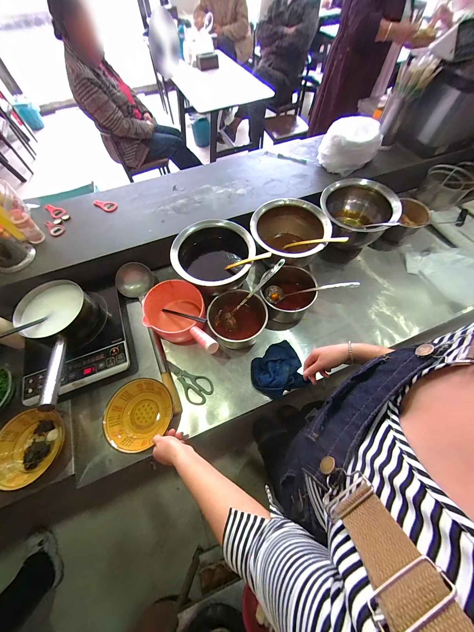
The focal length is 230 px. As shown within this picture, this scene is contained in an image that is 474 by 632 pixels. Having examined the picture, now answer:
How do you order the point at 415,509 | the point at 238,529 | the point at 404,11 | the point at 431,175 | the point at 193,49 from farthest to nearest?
1. the point at 193,49
2. the point at 404,11
3. the point at 431,175
4. the point at 238,529
5. the point at 415,509

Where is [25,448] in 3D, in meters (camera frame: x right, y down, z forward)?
(-0.523, 0.328, 0.560)

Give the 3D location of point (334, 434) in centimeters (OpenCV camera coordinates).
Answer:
(10.5, 12.8, 24.4)

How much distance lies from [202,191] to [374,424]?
861mm

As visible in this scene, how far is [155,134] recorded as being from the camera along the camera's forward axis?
1.64 m

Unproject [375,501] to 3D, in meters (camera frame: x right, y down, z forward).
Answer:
(0.101, 0.136, 0.165)

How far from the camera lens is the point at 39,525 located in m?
1.04

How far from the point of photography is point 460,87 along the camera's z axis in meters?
0.82

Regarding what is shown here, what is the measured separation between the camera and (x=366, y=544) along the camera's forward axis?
5.81 inches

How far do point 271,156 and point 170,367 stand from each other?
0.89 meters

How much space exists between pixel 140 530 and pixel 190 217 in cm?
139.2

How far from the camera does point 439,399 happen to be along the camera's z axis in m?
0.20

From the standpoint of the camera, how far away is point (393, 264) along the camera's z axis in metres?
0.81

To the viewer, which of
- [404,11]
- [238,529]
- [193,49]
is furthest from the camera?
[193,49]

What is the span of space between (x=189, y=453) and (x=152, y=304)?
0.45 m

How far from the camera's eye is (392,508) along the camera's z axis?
0.16 meters

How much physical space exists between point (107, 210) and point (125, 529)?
4.549 ft

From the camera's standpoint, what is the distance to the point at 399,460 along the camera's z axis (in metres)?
0.18

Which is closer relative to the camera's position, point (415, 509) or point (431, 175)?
point (415, 509)

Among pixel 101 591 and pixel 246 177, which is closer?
pixel 246 177

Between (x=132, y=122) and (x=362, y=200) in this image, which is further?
(x=132, y=122)

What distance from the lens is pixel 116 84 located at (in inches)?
56.50

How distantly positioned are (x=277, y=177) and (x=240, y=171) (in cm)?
15.4
